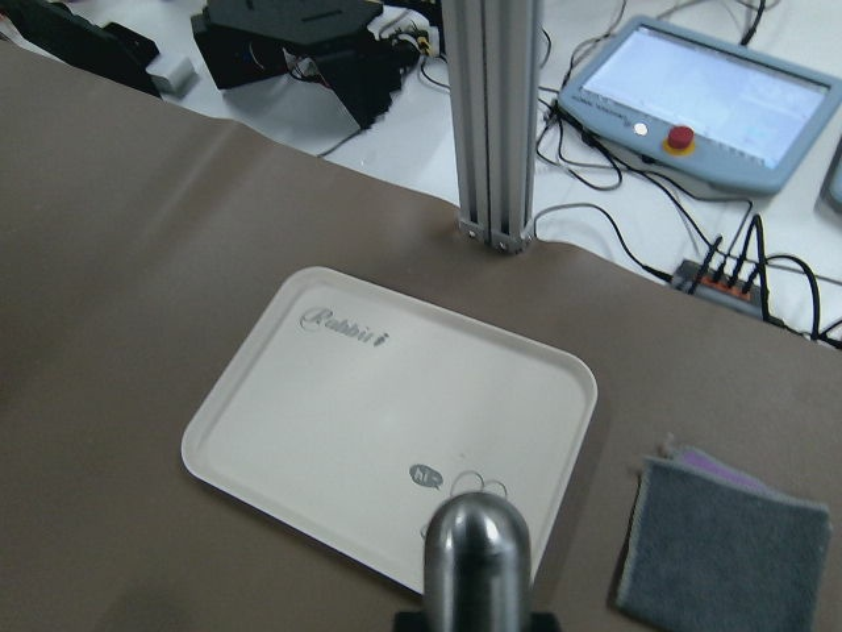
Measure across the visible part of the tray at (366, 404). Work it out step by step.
Real size ≈ 31.1 cm
Edges: (221, 375), (561, 496)
Size in the image = √((561 - 221)² + (496 - 375)²) = 361 px
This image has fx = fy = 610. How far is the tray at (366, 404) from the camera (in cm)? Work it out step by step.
Depth = focal length · real size / size in the image = 610 · 31.1 / 361 = 52.6 cm
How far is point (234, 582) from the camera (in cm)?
46.3
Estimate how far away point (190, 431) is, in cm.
52.4
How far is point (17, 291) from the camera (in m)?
0.639
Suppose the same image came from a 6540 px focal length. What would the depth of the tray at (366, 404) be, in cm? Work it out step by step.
Depth = focal length · real size / size in the image = 6540 · 31.1 / 361 = 563.4 cm
